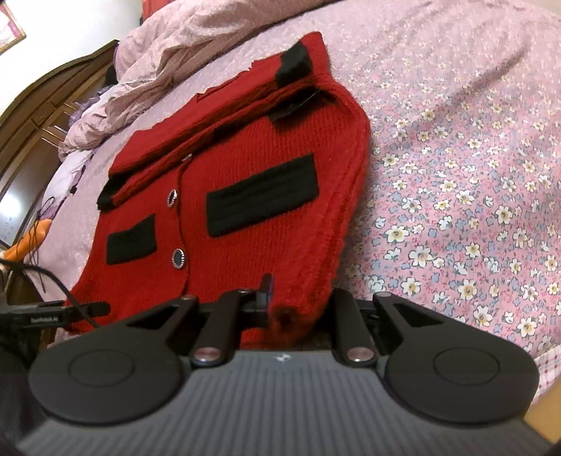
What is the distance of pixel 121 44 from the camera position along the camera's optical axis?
1.065 m

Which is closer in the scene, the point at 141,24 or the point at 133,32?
the point at 133,32

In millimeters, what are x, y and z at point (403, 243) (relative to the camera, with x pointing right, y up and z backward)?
(63, -15, -128)

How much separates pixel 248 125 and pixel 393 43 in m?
0.223

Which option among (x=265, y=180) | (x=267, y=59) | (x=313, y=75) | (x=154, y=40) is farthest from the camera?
(x=154, y=40)

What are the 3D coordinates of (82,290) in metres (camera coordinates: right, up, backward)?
(-0.290, -0.108, -0.282)

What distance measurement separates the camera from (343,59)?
29.8cm

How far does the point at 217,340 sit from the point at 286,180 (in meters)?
0.164

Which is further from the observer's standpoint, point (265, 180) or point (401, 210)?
point (265, 180)

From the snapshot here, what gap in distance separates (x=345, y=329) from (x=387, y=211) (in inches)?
3.62

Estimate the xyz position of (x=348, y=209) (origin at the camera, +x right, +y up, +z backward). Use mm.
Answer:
(33, 3, -133)

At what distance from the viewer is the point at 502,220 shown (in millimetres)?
110

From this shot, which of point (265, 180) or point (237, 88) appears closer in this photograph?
point (265, 180)

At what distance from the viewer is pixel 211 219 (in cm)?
24.2

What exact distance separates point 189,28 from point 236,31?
15.0 cm

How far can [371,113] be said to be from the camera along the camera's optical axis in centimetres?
21.4

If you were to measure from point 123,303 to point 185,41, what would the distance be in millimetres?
742

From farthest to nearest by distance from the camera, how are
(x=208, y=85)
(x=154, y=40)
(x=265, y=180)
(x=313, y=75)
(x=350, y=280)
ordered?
(x=154, y=40), (x=208, y=85), (x=313, y=75), (x=265, y=180), (x=350, y=280)

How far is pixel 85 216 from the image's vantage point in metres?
0.461

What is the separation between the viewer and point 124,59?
3.500 feet

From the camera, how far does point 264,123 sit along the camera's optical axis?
0.270 m

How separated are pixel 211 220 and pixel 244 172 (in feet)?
0.181

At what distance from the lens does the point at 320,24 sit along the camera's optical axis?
45.8 centimetres
